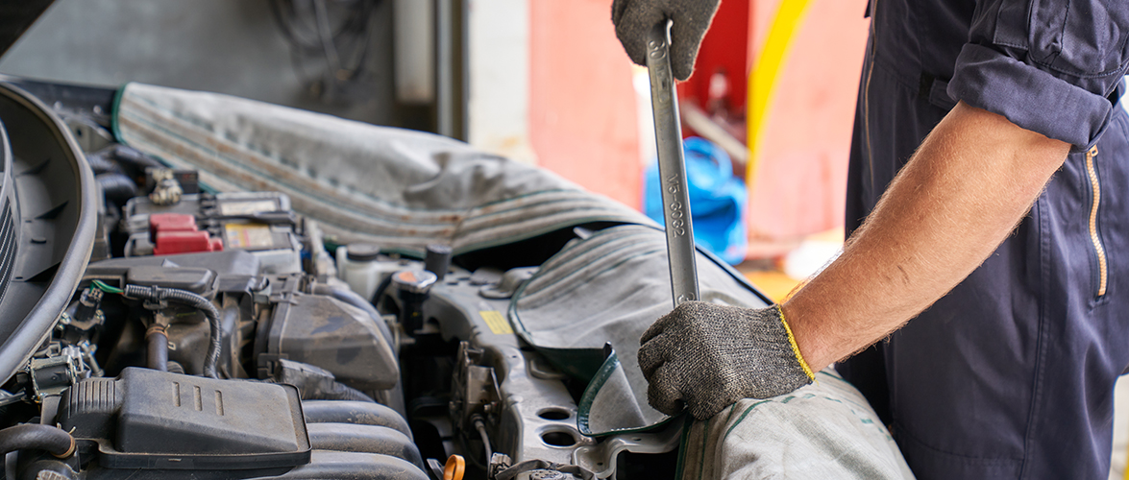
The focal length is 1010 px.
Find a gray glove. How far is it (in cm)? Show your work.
Location: (718, 358)
Endpoints: (639, 363), (797, 351)
Size in pixels = sqrt((797 - 639)^2 + (363 - 351)^2) = 158 px
Real size: about 11.5 cm
Depth = focal length * real size / size in pixels = 1010 * 11.5 / 158 = 73.5 cm
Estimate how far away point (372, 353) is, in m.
0.88
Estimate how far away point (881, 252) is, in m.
0.70
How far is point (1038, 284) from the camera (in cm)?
78.7
